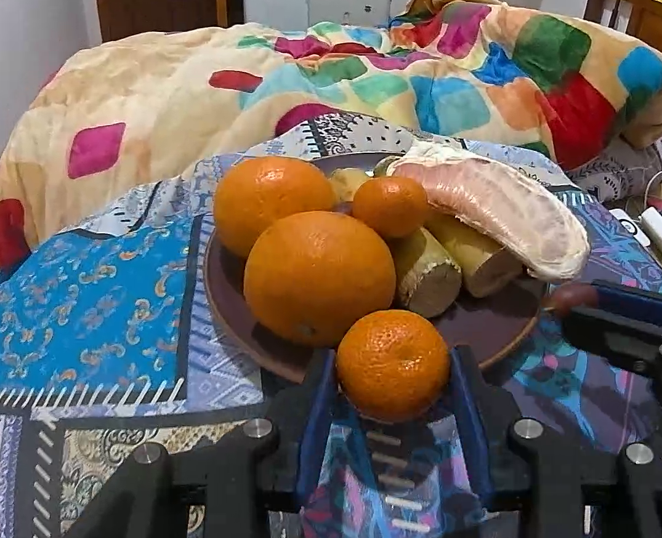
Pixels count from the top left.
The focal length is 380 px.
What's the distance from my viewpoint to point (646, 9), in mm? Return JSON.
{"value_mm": 766}

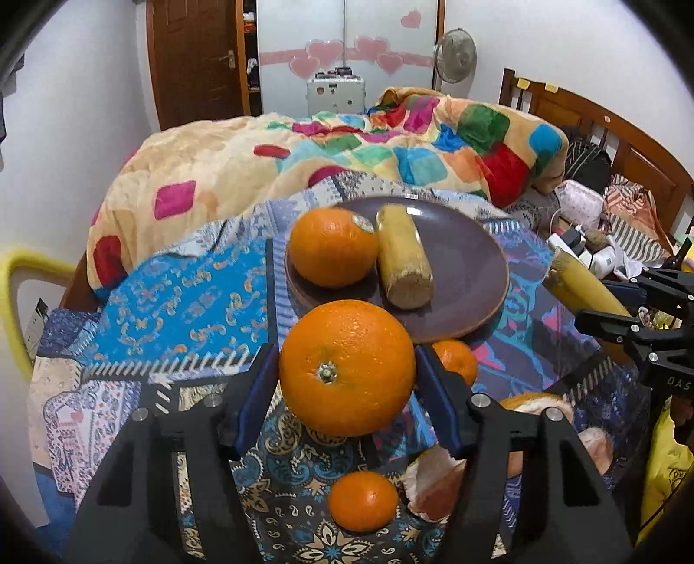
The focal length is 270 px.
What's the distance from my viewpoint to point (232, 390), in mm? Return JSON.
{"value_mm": 79}

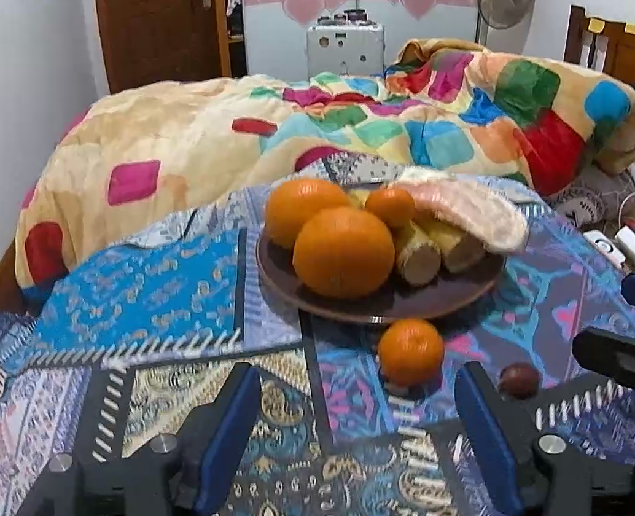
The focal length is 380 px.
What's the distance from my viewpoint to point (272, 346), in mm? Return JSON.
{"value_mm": 238}

